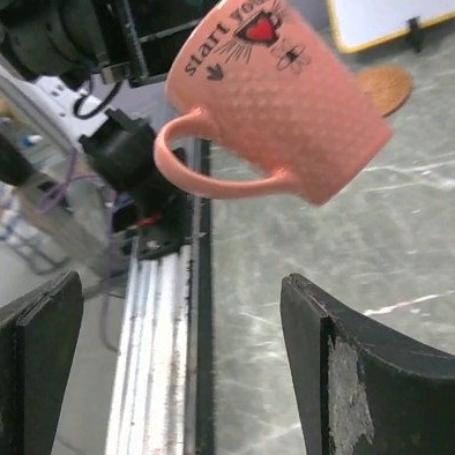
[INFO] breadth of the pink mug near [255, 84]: 88 millimeters
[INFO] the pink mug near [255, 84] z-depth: 184 millimeters
